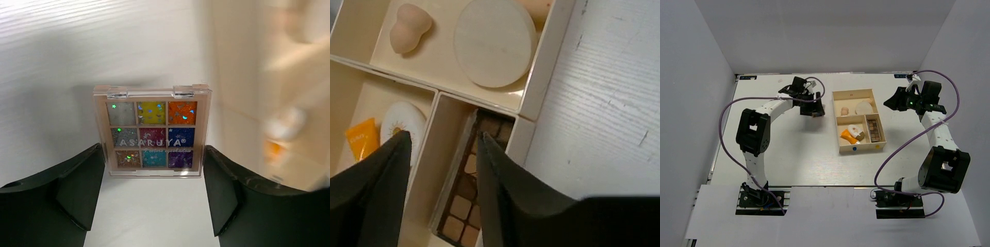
Which way is the brown palettes located at x=470, y=211 from the gripper, left or right?

For alignment with the brown palettes located at x=470, y=211, the direction of travel is right.

Which way is the cream disc located at x=495, y=40 from the gripper, left or right?

For alignment with the cream disc located at x=495, y=40, the direction of travel is right.

Which way is the orange tube located at x=362, y=139 from the gripper, left or right?

For alignment with the orange tube located at x=362, y=139, the direction of travel is left.

How far does the TCP still need to travel forward to reach the level of the brown palettes located at x=470, y=211? Answer in centimetres.

The axial distance from the jaws to the brown palettes located at x=470, y=211 is 3.4 cm.

